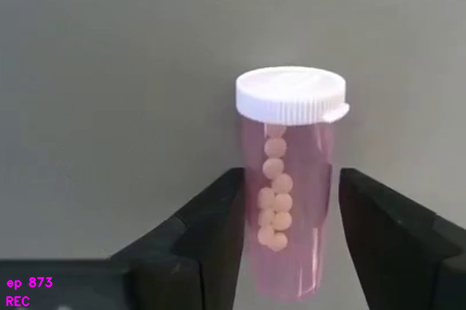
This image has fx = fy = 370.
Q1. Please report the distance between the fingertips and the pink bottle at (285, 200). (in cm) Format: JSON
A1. {"value_cm": 1.2}

